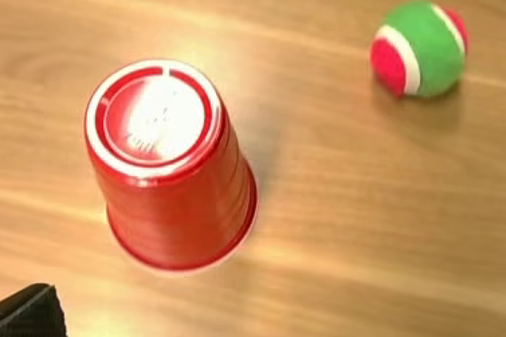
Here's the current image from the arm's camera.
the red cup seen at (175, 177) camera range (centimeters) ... 22.7
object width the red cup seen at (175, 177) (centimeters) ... 6.6
